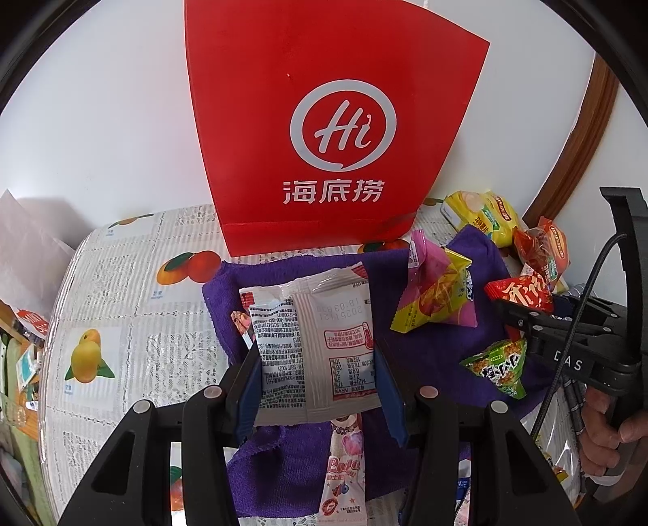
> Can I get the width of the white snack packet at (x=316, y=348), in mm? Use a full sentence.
To grasp the white snack packet at (x=316, y=348), the gripper must open about 51 mm.
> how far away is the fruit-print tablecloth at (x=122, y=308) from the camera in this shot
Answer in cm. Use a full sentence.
The z-distance from the camera to the fruit-print tablecloth at (x=122, y=308) is 21.6 cm.
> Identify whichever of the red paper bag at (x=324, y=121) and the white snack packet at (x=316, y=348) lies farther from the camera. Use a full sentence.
Of the red paper bag at (x=324, y=121) and the white snack packet at (x=316, y=348), the camera is farther from the red paper bag.
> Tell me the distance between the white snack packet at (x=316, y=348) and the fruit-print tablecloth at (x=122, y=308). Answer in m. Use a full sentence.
The white snack packet at (x=316, y=348) and the fruit-print tablecloth at (x=122, y=308) sit about 0.249 m from each other.
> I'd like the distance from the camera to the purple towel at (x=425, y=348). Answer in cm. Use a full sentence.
Along the camera's viewing axis, the purple towel at (x=425, y=348) is 22.4 cm out.
